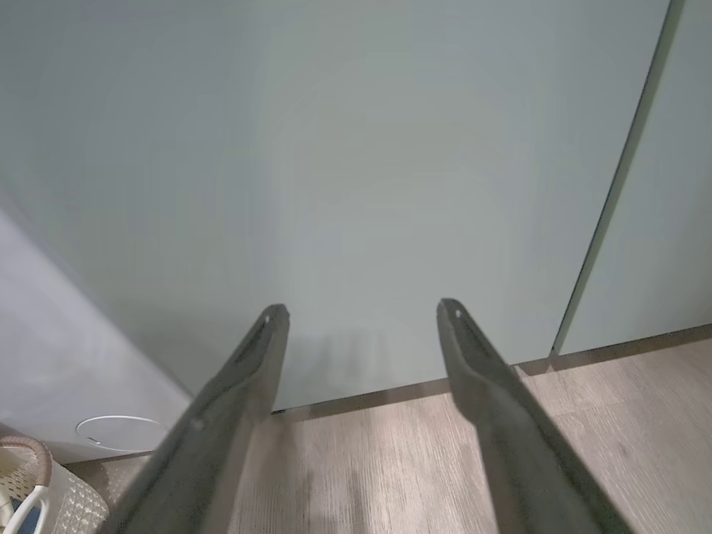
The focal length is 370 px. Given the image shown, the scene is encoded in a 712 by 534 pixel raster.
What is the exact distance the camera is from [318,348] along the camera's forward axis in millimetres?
365

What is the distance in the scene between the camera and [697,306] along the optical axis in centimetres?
40.7

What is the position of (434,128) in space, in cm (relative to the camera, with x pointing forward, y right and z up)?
(22.6, 4.9, 8.6)

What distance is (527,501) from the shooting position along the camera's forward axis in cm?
6.0

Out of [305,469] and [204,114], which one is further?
[305,469]

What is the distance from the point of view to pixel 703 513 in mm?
367

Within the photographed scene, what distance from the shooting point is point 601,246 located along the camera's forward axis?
1.044ft

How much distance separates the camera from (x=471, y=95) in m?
0.214

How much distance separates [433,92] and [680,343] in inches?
22.61

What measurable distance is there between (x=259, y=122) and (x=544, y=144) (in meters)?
0.187

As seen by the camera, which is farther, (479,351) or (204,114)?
(204,114)

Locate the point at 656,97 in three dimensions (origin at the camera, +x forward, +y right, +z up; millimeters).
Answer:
(228, 198, 112)

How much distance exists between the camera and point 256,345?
0.292 ft

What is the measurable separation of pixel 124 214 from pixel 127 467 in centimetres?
45.0

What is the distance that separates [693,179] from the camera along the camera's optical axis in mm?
277

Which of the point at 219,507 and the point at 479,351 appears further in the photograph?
the point at 479,351

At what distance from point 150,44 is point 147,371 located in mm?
298

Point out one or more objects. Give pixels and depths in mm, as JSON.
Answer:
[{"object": "sage-green cabinet doors", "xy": [410, 149], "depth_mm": 232}]
